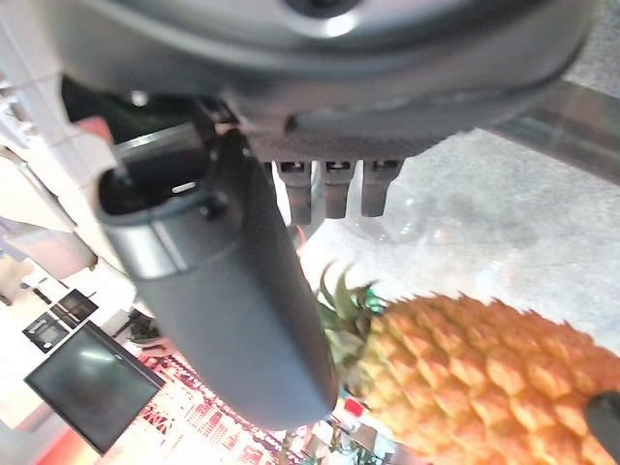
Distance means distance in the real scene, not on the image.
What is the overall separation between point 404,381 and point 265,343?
4.39 inches

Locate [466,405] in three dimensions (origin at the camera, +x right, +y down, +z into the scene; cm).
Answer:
(7.2, 7.4, 12.9)

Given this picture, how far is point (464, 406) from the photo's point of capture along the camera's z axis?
0.129 meters

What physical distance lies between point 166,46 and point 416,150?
2.43 inches

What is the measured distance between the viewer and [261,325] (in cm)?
6.1

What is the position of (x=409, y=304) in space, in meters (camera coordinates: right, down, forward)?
(0.062, 0.039, 0.175)

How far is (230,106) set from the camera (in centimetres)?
5.2

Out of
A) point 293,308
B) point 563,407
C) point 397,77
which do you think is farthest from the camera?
point 563,407

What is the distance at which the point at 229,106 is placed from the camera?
2.05 inches

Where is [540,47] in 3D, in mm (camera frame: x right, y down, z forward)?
(34, -28, 42)

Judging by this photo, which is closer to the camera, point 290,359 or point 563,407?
point 290,359

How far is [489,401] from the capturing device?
12.5cm

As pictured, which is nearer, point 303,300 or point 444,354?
point 303,300

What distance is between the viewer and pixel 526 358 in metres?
0.130

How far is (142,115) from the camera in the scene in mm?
51

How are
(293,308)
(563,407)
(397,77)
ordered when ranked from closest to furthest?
(397,77) → (293,308) → (563,407)

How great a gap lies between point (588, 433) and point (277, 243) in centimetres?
15.1

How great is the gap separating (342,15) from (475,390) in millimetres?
151

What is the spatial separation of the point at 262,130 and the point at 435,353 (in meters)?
0.138

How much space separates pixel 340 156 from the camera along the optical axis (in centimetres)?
8.2

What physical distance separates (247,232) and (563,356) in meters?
0.153

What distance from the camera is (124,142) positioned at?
0.166ft

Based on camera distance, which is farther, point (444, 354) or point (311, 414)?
point (444, 354)
